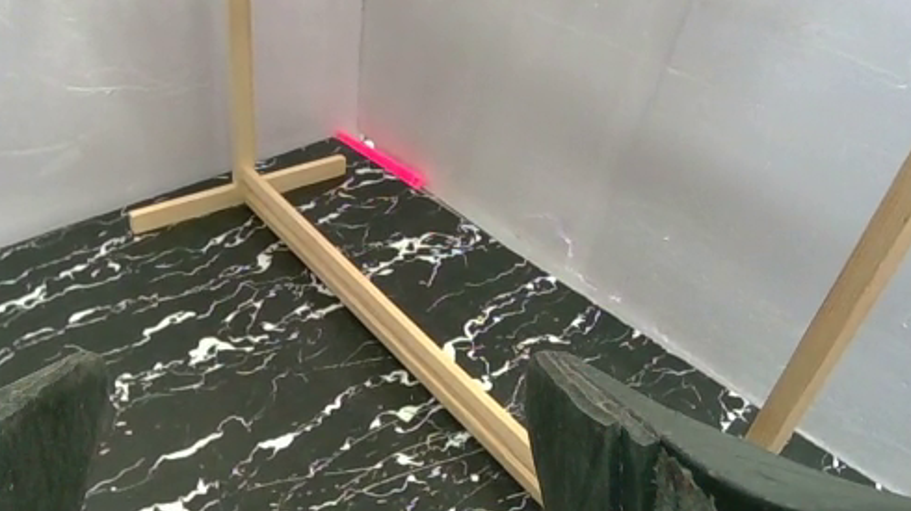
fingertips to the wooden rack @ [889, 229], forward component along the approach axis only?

10.7 centimeters

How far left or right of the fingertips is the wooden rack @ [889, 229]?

Right by 21.6 centimeters

